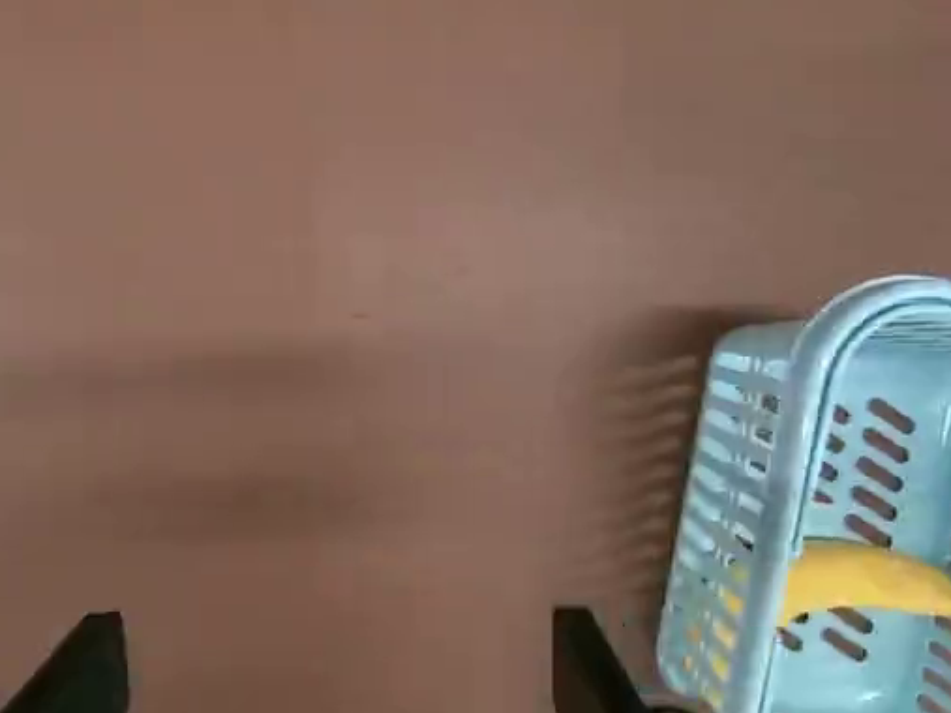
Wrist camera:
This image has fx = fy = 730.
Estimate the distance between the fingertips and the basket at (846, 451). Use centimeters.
40.5cm
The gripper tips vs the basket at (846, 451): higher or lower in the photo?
lower
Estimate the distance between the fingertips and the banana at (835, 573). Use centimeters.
36.0cm
